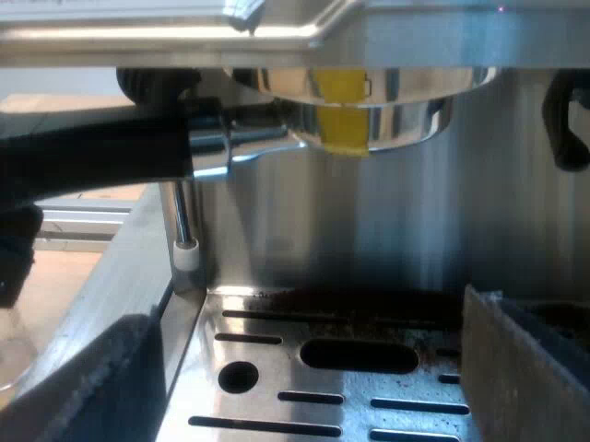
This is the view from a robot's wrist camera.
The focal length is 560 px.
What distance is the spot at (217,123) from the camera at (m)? Estimated at 0.178 meters.
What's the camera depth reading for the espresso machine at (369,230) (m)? Depth: 0.286 meters.
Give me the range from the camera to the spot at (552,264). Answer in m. Depth: 0.287 meters.
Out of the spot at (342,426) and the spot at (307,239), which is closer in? The closer one is the spot at (342,426).
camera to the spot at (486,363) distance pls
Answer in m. Roughly 0.101 meters.
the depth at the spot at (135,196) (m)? Its depth is about 0.498 meters.
